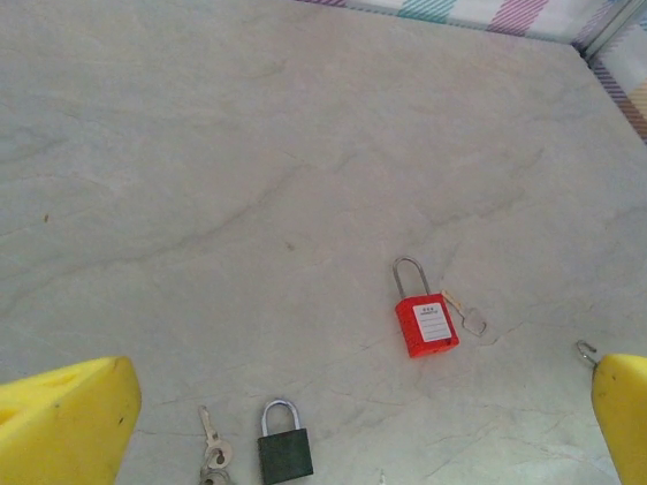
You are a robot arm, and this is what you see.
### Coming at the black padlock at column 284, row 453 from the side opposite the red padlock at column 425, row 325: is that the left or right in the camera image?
Left.

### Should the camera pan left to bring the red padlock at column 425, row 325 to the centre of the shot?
No.

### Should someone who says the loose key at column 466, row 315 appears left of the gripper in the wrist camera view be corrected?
Yes.

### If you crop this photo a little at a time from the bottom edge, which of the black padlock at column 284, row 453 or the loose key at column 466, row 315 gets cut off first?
The black padlock.

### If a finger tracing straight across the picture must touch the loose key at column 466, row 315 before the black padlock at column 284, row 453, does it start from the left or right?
Right.

